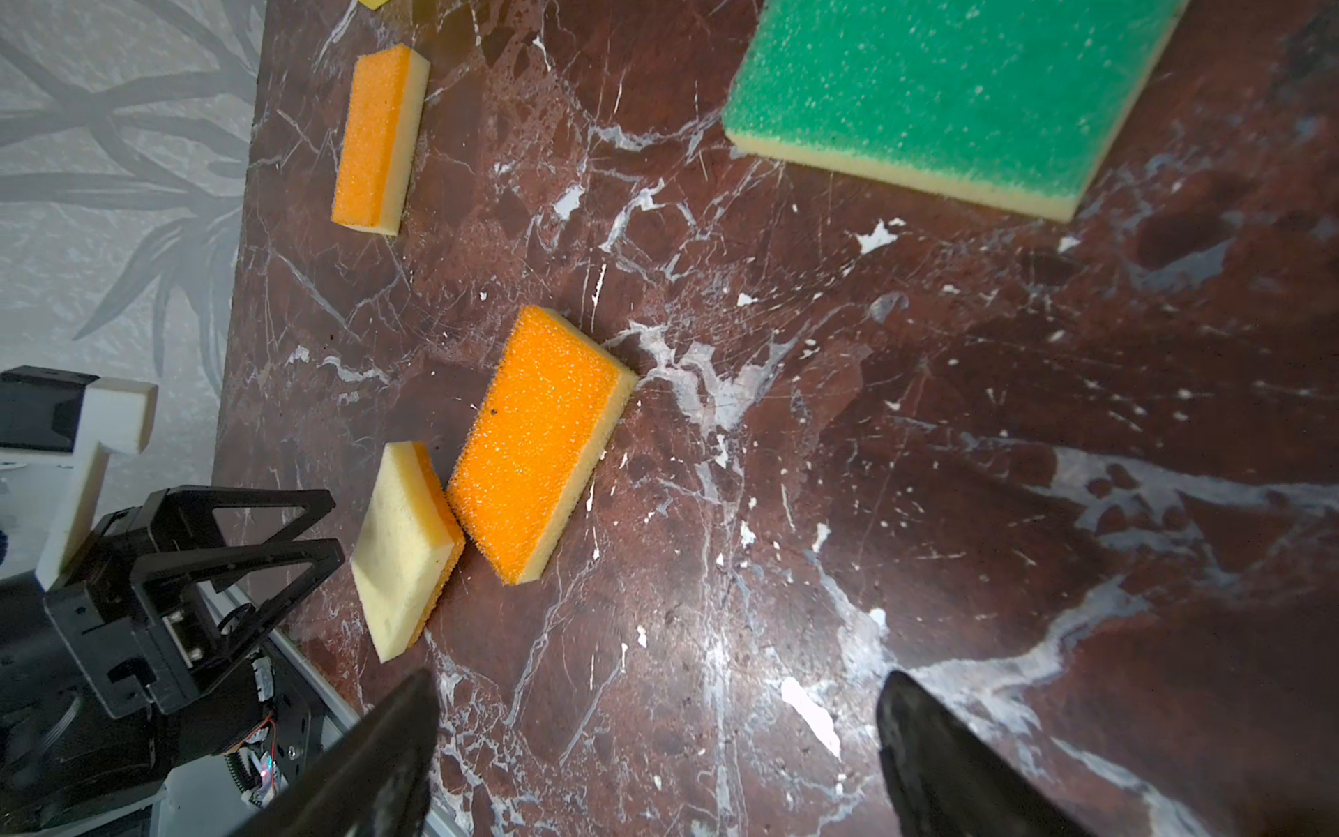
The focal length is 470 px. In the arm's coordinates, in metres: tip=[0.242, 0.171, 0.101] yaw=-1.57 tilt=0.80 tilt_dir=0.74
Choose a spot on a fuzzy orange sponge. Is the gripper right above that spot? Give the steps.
Fuzzy orange sponge: at (560, 390)
Spot straight below the gripper: (803, 592)
Error right in the image ≈ -0.104 m
Error up in the image ≈ 0.075 m
Image right, in the arm's axes = (cos(yaw), sin(yaw)) = (cos(-1.57), sin(-1.57)) = (0.001, -1.000)
Image up, in the arm's axes = (-sin(yaw), cos(yaw)) = (1.000, 0.001)
Move = error right * image right + error up * image up = -0.104 * (0.001, -1.000) + 0.075 * (1.000, 0.001) = (0.075, 0.104) m
New position = tip + move = (0.242, 0.171) + (0.075, 0.104) = (0.317, 0.275) m
Distance to move = sqrt(0.075^2 + 0.104^2) = 0.128 m
Lined up (within 0.02 m)? 0.128 >= 0.02, so no
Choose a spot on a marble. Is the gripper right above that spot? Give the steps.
Marble: at (973, 446)
Spot straight below the gripper: (803, 592)
Error right in the image ≈ 0.054 m
Error up in the image ≈ 0.049 m
Image right, in the arm's axes = (cos(yaw), sin(yaw)) = (cos(-1.57), sin(-1.57)) = (0.001, -1.000)
Image up, in the arm's axes = (-sin(yaw), cos(yaw)) = (1.000, 0.001)
Move = error right * image right + error up * image up = 0.054 * (0.001, -1.000) + 0.049 * (1.000, 0.001) = (0.049, -0.054) m
New position = tip + move = (0.242, 0.171) + (0.049, -0.054) = (0.291, 0.117) m
Distance to move = sqrt(0.049^2 + (-0.054)^2) = 0.073 m
Lined up (within 0.02 m)? 0.073 >= 0.02, so no
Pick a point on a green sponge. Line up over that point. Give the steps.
Green sponge: at (969, 100)
Spot straight below the gripper: (803, 592)
Error right in the image ≈ 0.058 m
Error up in the image ≈ 0.140 m
Image right, in the arm's axes = (cos(yaw), sin(yaw)) = (cos(-1.57), sin(-1.57)) = (0.001, -1.000)
Image up, in the arm's axes = (-sin(yaw), cos(yaw)) = (1.000, 0.001)
Move = error right * image right + error up * image up = 0.058 * (0.001, -1.000) + 0.140 * (1.000, 0.001) = (0.140, -0.058) m
New position = tip + move = (0.242, 0.171) + (0.140, -0.058) = (0.382, 0.113) m
Distance to move = sqrt(0.140^2 + (-0.058)^2) = 0.152 m
Lined up already (within 0.02 m)? 0.152 >= 0.02, so no
